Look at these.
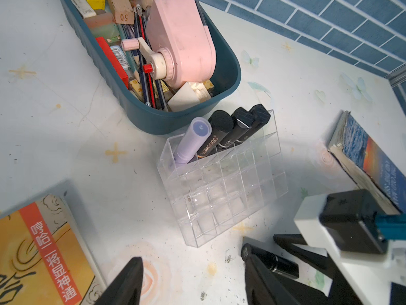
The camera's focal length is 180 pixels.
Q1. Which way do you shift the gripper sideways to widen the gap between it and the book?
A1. right

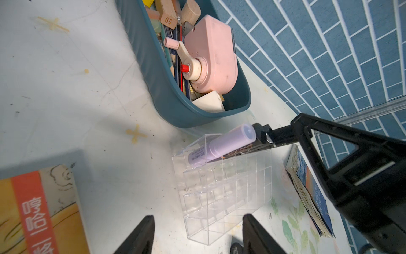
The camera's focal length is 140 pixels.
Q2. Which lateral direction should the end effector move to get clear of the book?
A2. left

